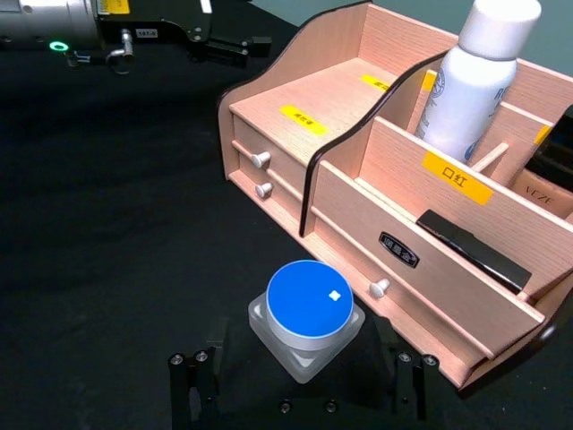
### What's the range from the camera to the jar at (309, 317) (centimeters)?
21cm

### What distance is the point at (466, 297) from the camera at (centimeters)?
20cm

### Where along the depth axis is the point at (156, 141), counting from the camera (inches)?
16in

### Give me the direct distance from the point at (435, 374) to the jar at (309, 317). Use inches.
4in

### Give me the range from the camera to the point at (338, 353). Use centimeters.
25cm

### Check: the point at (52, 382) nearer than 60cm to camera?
yes

